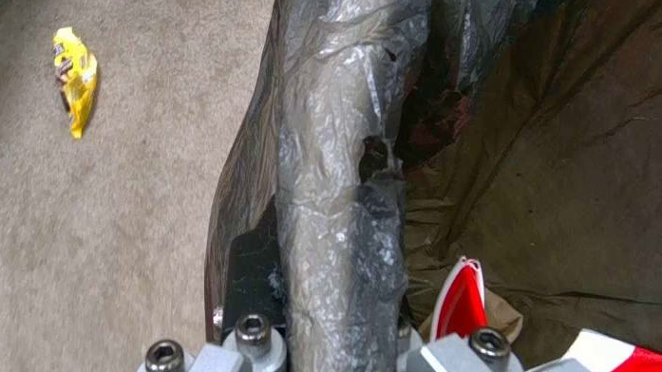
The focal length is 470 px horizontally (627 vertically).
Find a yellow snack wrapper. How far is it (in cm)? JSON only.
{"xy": [75, 64], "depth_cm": 81.1}
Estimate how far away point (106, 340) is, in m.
0.56
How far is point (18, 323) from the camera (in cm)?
57.7
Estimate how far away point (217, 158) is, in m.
0.71
